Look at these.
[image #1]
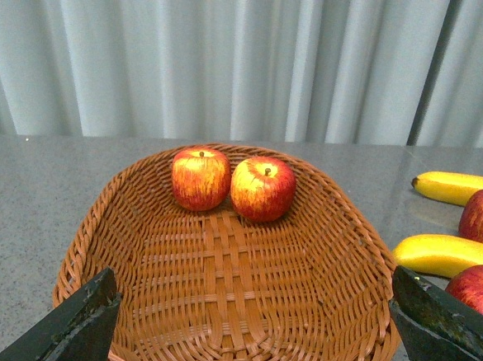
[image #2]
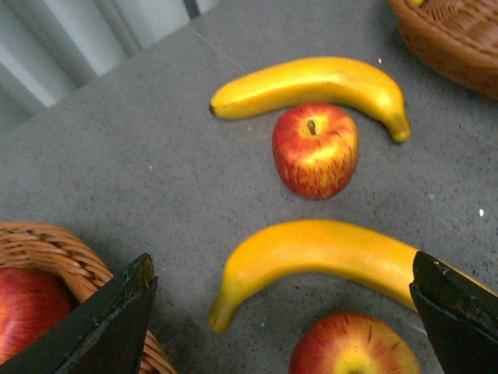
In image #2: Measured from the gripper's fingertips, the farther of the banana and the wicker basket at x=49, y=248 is the banana.
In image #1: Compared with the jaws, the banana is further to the right in the image.
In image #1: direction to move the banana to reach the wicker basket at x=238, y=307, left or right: left
